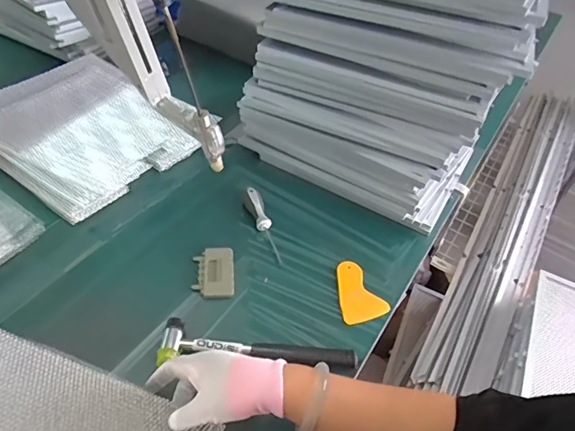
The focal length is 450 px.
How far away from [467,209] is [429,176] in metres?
0.489

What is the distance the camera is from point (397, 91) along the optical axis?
0.614 m

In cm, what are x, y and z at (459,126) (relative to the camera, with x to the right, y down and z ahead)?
(22.7, -11.8, 58.9)

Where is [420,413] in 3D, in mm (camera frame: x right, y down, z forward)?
(130, 194, 436)

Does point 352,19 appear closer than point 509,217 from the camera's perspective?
Yes

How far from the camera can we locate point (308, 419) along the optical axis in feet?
1.462

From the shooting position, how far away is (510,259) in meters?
0.925

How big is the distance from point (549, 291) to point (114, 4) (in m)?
0.825

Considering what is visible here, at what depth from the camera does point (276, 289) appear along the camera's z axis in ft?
3.351

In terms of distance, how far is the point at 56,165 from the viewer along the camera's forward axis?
2.283ft

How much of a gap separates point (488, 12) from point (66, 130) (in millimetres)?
664

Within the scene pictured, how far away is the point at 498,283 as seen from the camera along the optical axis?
89.3 cm

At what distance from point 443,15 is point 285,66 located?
0.233m

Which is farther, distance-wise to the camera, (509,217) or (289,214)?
(509,217)

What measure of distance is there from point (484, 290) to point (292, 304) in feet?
1.349

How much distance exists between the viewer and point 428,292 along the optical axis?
1.031m

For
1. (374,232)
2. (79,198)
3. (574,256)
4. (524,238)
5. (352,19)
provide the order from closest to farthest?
1. (352,19)
2. (79,198)
3. (374,232)
4. (524,238)
5. (574,256)

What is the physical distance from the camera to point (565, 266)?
1.527m

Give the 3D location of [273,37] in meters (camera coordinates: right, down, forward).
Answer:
(-0.020, -0.259, 0.650)

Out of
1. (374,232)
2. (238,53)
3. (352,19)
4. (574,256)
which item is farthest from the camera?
(574,256)

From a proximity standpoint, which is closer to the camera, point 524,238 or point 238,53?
point 524,238

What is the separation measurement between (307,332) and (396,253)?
0.383 metres

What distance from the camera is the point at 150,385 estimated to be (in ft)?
1.633
